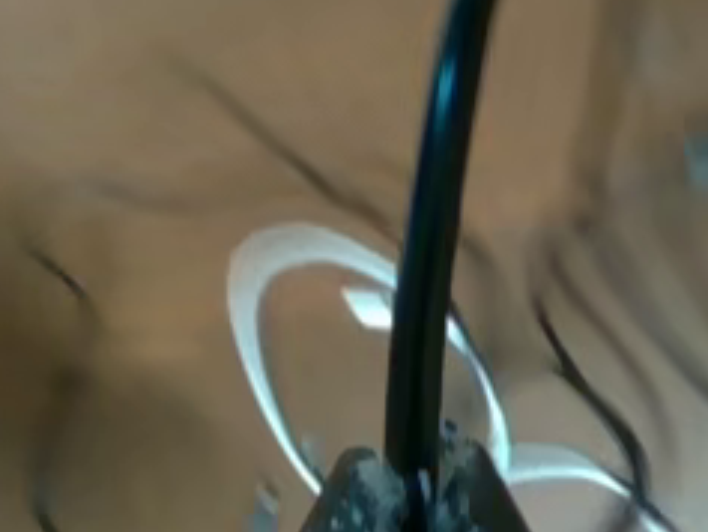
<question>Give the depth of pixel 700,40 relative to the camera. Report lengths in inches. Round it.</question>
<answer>Around 13 inches</answer>
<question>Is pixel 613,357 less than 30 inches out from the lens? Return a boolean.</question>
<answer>True</answer>
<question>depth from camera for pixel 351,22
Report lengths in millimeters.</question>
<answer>Around 385 millimeters</answer>
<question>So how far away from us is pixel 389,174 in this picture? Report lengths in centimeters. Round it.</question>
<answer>Around 38 centimeters</answer>
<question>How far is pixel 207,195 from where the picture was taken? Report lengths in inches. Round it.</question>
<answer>Around 17 inches</answer>
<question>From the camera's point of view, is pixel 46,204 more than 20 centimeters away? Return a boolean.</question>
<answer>True</answer>
